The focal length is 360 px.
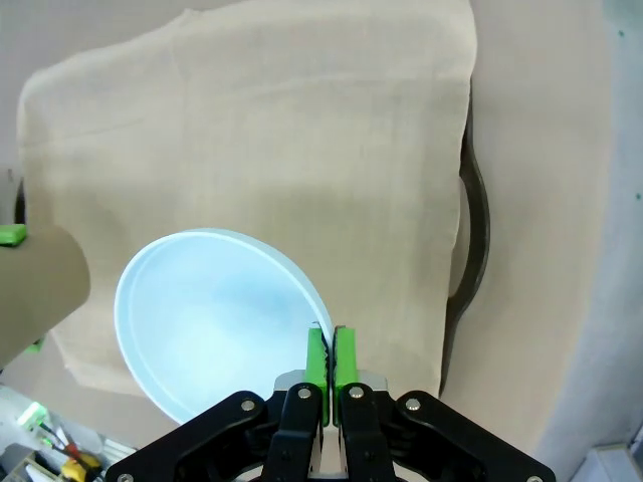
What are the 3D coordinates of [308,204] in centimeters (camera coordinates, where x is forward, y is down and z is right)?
(25.2, -3.0, -1.0)

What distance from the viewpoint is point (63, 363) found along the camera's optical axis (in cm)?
36.7

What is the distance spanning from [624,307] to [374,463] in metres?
1.571

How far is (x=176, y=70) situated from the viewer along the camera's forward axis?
23.2cm

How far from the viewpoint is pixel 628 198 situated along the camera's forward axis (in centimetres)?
98.4

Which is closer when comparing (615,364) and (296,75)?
(296,75)

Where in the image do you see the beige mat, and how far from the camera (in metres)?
(282, 132), 0.242 metres

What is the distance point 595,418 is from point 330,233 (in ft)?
5.914

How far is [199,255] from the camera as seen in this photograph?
0.161 m

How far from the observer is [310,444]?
3.35 inches

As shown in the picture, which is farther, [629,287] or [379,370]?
[629,287]

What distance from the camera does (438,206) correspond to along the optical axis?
0.767ft

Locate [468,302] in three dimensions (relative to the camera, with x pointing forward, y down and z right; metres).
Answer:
(0.226, 0.036, 0.096)

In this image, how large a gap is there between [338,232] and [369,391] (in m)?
0.157

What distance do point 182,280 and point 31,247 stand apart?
0.197m

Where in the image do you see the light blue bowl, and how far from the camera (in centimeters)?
(206,321), 17.8 centimeters

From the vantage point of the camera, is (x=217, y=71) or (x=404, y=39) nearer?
(x=404, y=39)

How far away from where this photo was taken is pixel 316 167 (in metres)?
0.245

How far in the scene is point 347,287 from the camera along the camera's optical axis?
265mm
